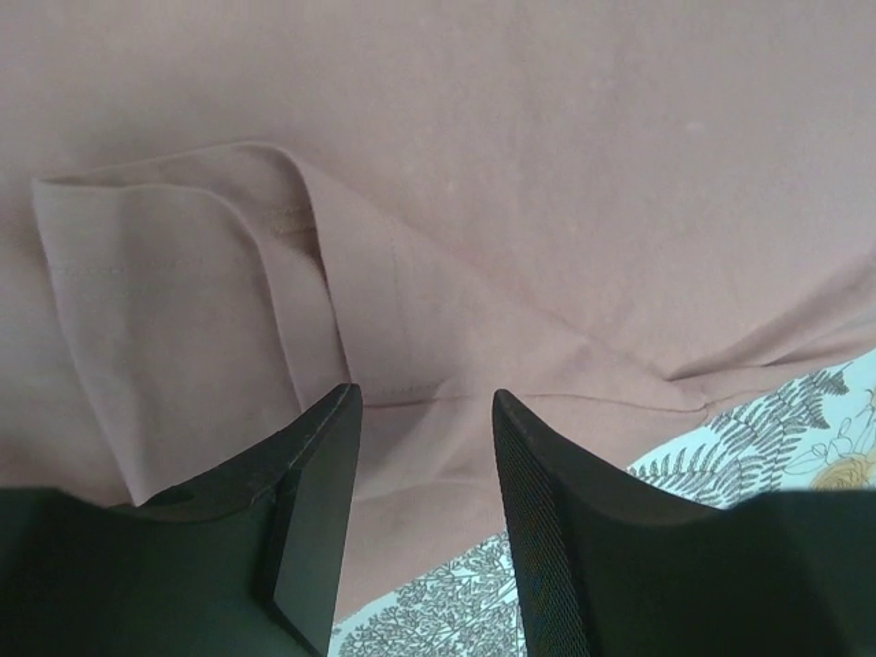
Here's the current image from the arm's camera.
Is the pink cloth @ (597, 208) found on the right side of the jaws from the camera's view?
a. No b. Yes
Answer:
b
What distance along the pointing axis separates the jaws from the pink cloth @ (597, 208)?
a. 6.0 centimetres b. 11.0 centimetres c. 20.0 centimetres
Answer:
a
